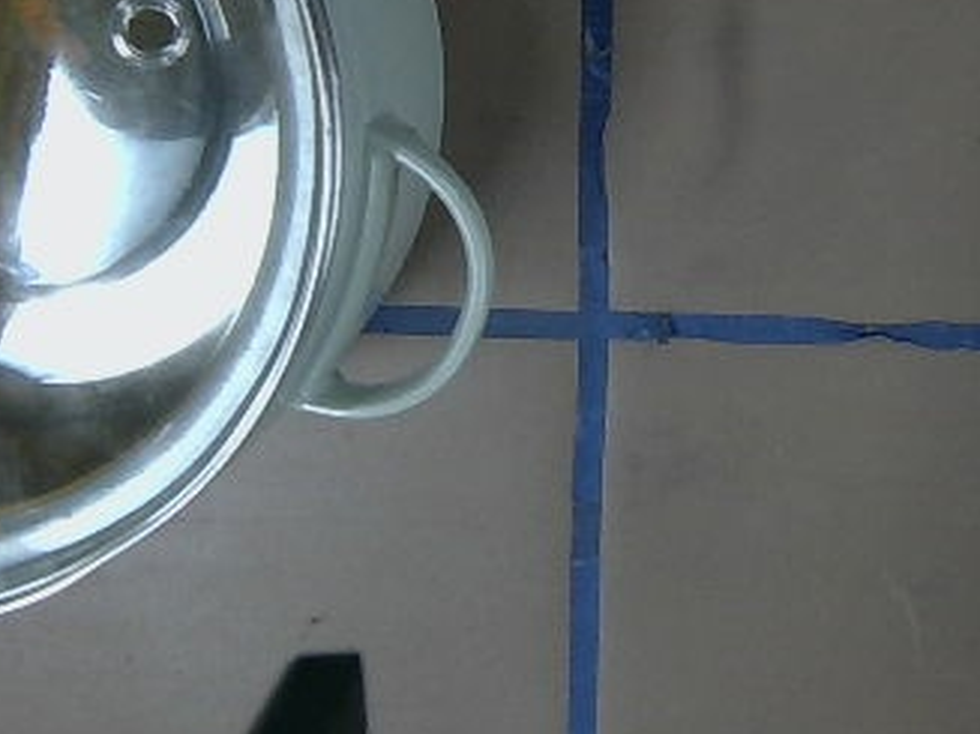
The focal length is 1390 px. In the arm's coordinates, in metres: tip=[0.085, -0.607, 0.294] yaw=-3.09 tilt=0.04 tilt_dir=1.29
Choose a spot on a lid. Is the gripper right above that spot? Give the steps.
Lid: at (22, 88)
Going straight down, the gripper lands at: (730, 230)
Gap right in the image ≈ -0.203 m
Gap up in the image ≈ 0.053 m
Image right, in the arm's axes = (cos(yaw), sin(yaw)) = (cos(-3.09), sin(-3.09)) = (-0.999, -0.052)
Image up, in the arm's axes = (-sin(yaw), cos(yaw)) = (0.052, -0.999)
Move = gap right × image right + gap up × image up = -0.203 × (-0.999, -0.052) + 0.053 × (0.052, -0.999) = (0.206, -0.042) m
Goal = tip + move = (0.085, -0.607) + (0.206, -0.042) = (0.291, -0.649) m
Distance to move = √(0.206² + (-0.042)²) = 0.210 m
Lined up (within 0.02 m)? 0.210 ≥ 0.02, so no
